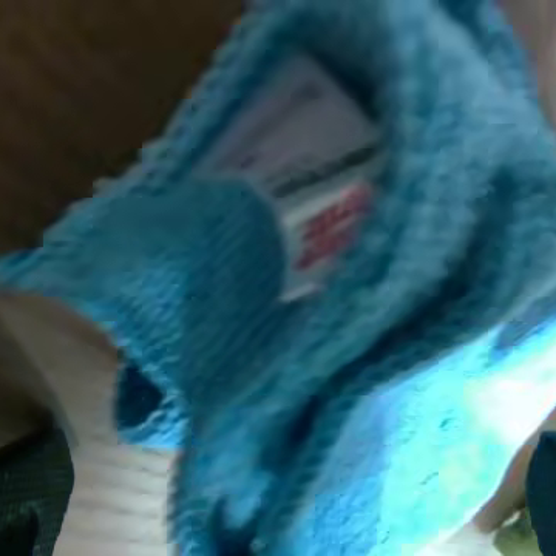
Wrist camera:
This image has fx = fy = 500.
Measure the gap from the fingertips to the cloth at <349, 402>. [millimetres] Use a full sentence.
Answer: Measured at the fingertips, my distance to the cloth at <349, 402> is 32 millimetres.
